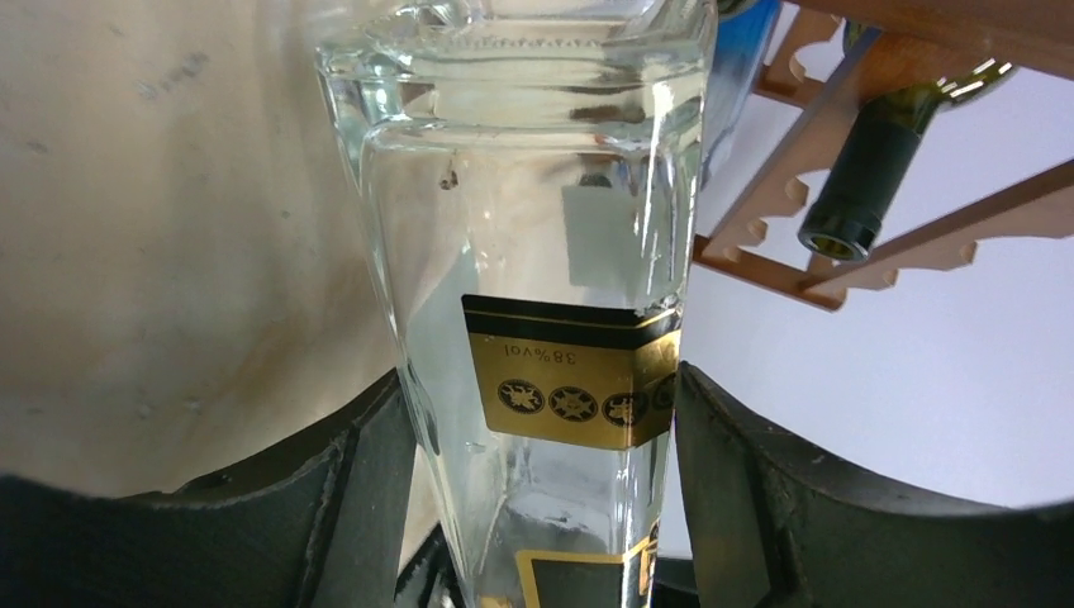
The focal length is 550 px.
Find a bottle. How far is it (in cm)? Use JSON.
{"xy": [844, 218], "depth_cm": 22.3}
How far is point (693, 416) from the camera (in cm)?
12.1
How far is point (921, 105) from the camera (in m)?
0.220
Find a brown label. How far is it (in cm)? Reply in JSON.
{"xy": [575, 364], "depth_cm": 10.7}
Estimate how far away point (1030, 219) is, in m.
0.271
